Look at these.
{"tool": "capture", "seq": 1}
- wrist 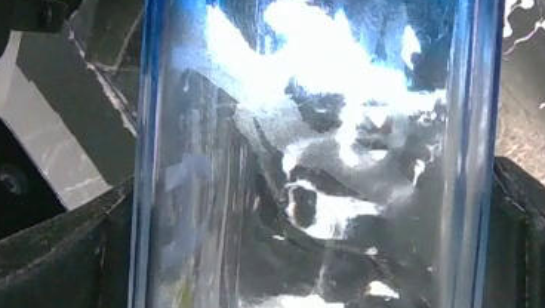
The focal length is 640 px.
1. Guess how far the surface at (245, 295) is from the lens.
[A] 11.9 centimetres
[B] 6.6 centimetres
[A] 11.9 centimetres
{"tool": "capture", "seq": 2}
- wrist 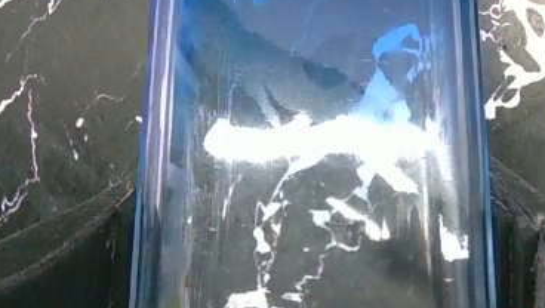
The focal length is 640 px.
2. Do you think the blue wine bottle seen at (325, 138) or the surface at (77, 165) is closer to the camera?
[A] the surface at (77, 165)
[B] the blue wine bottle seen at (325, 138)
[B] the blue wine bottle seen at (325, 138)
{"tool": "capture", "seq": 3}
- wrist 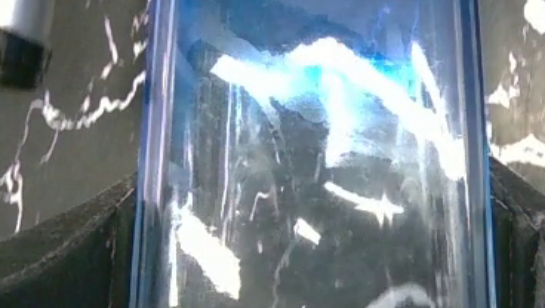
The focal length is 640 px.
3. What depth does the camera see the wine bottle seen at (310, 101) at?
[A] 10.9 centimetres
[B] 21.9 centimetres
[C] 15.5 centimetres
[A] 10.9 centimetres
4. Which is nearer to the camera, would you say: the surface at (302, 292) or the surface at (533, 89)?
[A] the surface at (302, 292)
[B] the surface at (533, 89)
[A] the surface at (302, 292)
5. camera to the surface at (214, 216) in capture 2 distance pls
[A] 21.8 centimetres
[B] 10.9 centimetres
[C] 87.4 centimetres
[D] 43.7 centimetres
[B] 10.9 centimetres
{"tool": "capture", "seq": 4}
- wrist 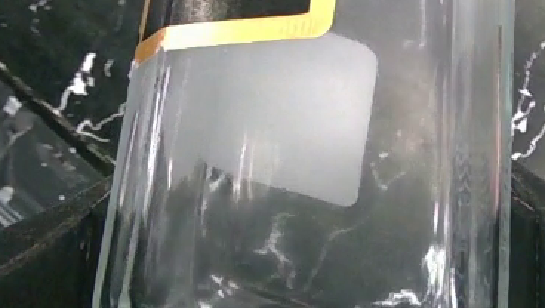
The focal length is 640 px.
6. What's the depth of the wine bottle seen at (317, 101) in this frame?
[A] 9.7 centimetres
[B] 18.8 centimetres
[A] 9.7 centimetres
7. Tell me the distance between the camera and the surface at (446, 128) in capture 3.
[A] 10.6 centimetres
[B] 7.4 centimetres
[A] 10.6 centimetres
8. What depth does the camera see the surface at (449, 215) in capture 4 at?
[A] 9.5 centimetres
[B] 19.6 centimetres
[A] 9.5 centimetres
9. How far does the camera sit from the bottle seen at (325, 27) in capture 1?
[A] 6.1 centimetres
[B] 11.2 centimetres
[B] 11.2 centimetres
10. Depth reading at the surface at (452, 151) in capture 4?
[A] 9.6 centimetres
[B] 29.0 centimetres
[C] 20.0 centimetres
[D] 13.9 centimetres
[A] 9.6 centimetres
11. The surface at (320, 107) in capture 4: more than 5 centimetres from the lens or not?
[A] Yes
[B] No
[A] Yes
